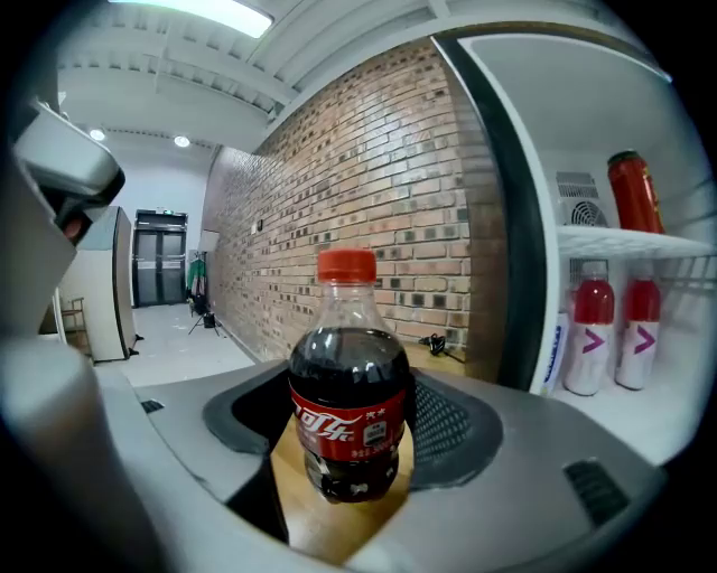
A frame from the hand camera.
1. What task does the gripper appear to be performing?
The gripper appears to be picking up or placing a bottled drink beside an open refrigerator.
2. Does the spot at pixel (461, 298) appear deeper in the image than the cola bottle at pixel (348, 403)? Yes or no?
Yes.
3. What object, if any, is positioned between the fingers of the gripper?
A bottle of cola
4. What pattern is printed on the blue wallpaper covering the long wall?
The long wall is not covered in blue wallpaper; it is made of brownish bricks.
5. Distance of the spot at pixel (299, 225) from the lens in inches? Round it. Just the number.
40
